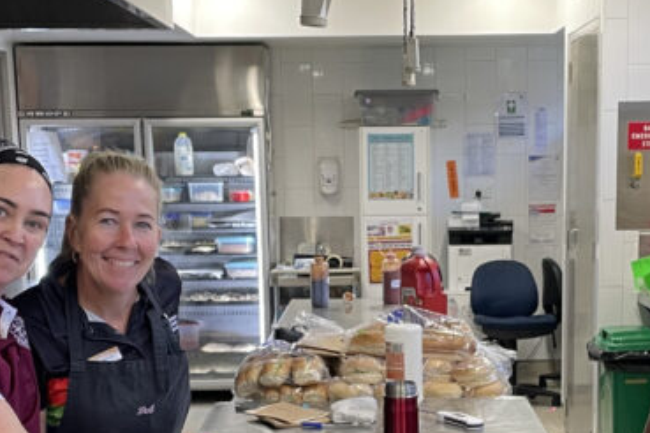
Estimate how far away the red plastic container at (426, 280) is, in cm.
481.2
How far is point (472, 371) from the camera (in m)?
3.482
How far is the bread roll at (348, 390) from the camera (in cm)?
332.0
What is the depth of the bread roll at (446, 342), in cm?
352.1
